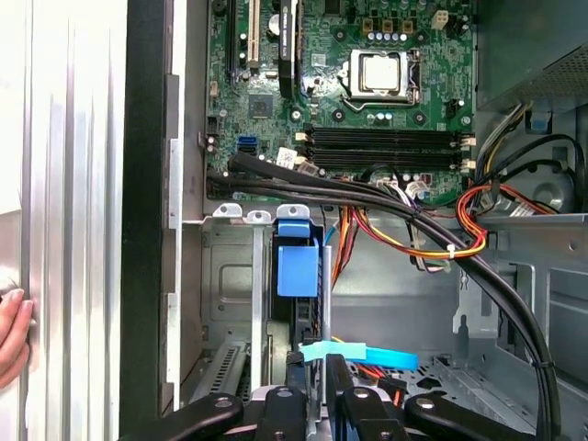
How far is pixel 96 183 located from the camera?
1.123 ft

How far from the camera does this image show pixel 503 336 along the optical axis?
33.6cm

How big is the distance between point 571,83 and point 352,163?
17.8 centimetres

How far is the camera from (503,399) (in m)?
0.274

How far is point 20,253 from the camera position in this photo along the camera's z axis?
1.117ft

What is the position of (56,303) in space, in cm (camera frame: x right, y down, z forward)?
(-22.6, 7.5, 34.2)

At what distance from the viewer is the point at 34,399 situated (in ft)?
1.119

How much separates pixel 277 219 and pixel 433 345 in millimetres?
244

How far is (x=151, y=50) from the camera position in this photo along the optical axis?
17.2 cm

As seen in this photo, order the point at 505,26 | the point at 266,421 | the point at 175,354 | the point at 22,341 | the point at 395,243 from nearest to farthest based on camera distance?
the point at 266,421
the point at 175,354
the point at 395,243
the point at 505,26
the point at 22,341

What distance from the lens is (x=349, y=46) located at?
33.4cm

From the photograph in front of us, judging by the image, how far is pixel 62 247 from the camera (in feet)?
1.121

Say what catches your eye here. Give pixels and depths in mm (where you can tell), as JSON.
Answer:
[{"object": "ribbed metal counter", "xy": [63, 183], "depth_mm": 341}, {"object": "disk", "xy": [299, 266], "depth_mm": 190}, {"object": "light blue flat cable", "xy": [357, 352]}]

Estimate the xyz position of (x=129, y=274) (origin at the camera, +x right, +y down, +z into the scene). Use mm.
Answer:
(-78, 23, 171)

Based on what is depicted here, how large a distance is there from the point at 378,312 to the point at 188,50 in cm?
27.9

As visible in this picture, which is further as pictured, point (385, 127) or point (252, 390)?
point (385, 127)

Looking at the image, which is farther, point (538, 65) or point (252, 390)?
point (538, 65)

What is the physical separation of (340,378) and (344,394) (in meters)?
0.016
